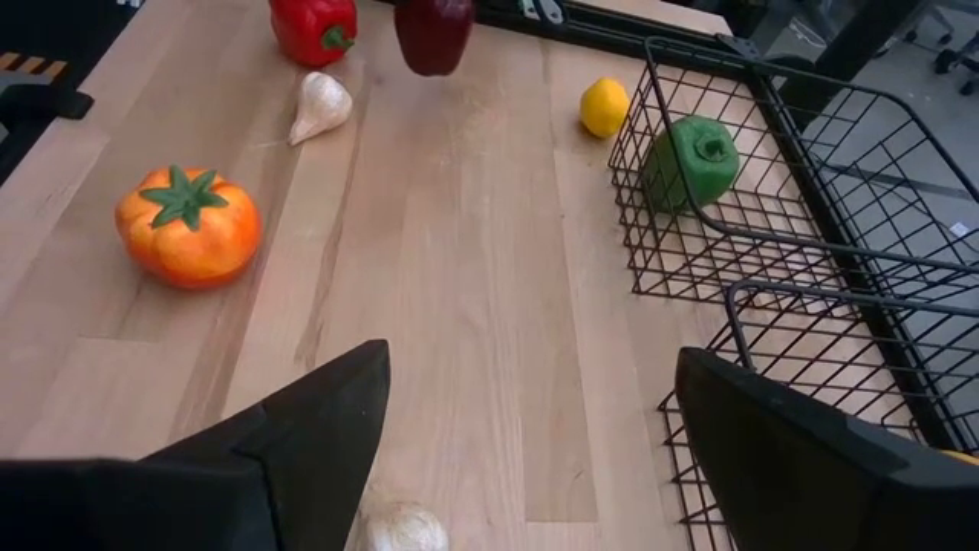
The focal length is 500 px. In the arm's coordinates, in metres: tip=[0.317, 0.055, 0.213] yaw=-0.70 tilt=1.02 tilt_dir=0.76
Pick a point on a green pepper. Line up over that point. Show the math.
Green pepper: pixel (705, 155)
Where the gripper would land: (445, 540)
Error right in the image ≈ 0.207 m
Error up in the image ≈ 0.300 m
Image right, in the arm's axes = (cos(yaw), sin(yaw)) = (cos(-0.70), sin(-0.70)) = (0.765, -0.644)
Image up, in the arm's axes = (-sin(yaw), cos(yaw)) = (0.644, 0.765)
Move = error right × image right + error up × image up = 0.207 × (0.765, -0.644) + 0.300 × (0.644, 0.765) = (0.352, 0.096) m
Target = tip + move = (0.317, 0.055) + (0.352, 0.096) = (0.669, 0.151) m
Length of the move = √(0.352² + 0.096²) = 0.365 m
Lined up to begin with (within 0.02 m)? 0.365 ≥ 0.02, so no
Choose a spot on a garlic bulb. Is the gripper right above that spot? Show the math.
Garlic bulb: pixel (325, 109)
Where the gripper would land: (445, 540)
Error right in the image ≈ -0.126 m
Error up in the image ≈ 0.317 m
Image right, in the arm's axes = (cos(yaw), sin(yaw)) = (cos(-0.70), sin(-0.70)) = (0.765, -0.644)
Image up, in the arm's axes = (-sin(yaw), cos(yaw)) = (0.644, 0.765)
Move = error right × image right + error up × image up = -0.126 × (0.765, -0.644) + 0.317 × (0.644, 0.765) = (0.108, 0.324) m
Target = tip + move = (0.317, 0.055) + (0.108, 0.324) = (0.425, 0.379) m
Length of the move = √(0.108² + 0.324²) = 0.342 m
Lined up (within 0.02 m)? 0.342 ≥ 0.02, so no
